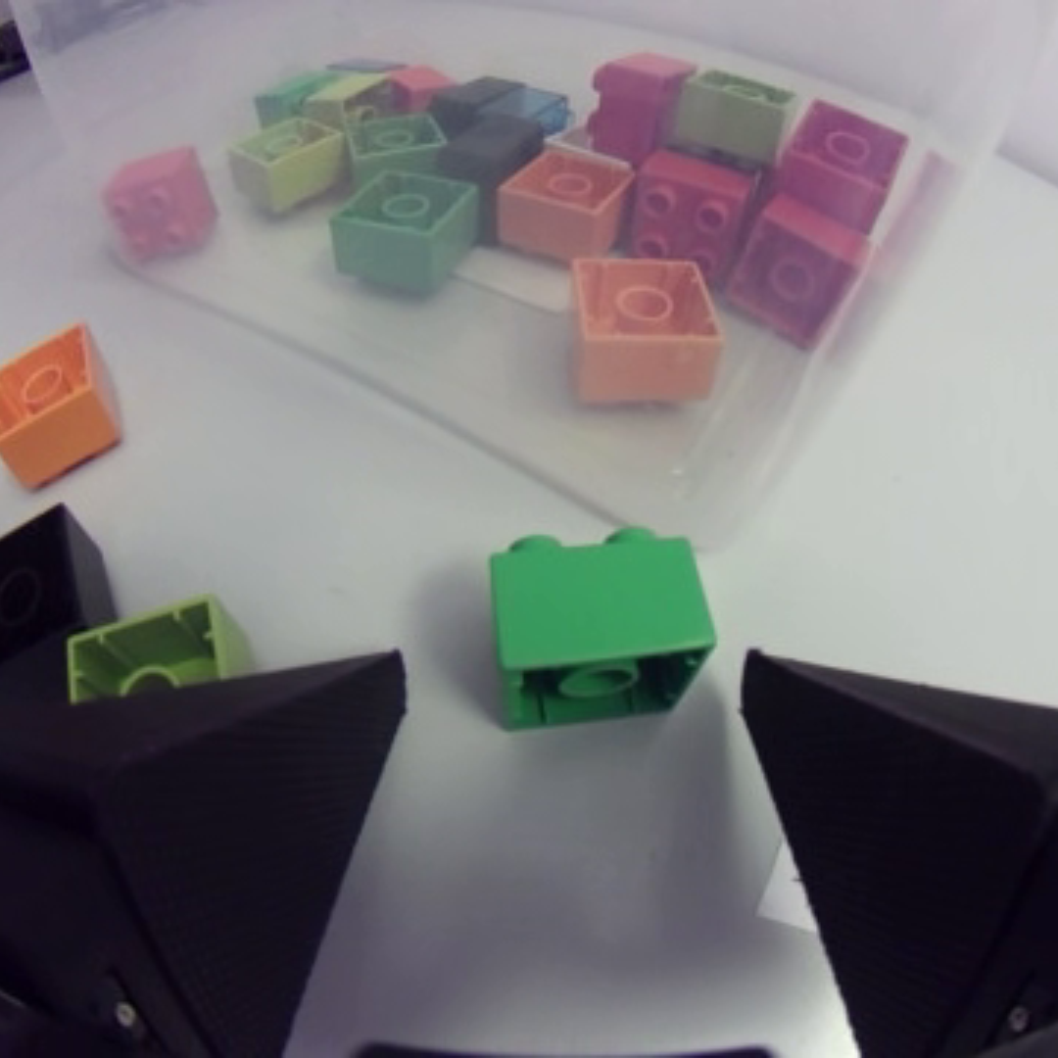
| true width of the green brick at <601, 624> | 3.1 centimeters |
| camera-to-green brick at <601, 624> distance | 9.4 centimeters |
